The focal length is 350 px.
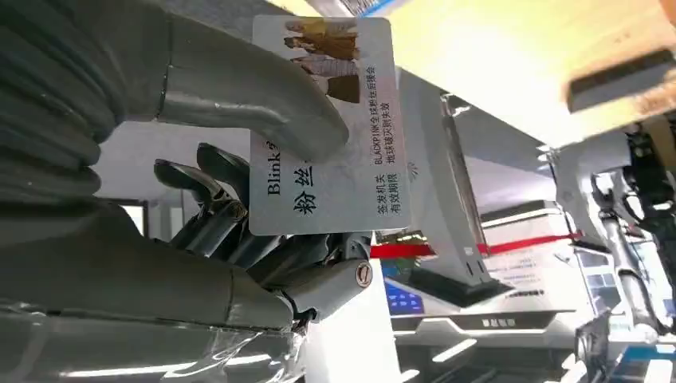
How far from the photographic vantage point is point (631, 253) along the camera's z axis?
176.7 centimetres

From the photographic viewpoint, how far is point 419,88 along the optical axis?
5.020 feet

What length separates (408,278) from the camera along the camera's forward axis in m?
1.301

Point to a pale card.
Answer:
(363, 175)

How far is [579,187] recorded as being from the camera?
305.5 cm

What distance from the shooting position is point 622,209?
1.801 meters

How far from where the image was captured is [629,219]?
1773mm

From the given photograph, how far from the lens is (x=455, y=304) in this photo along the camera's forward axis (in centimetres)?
111.9
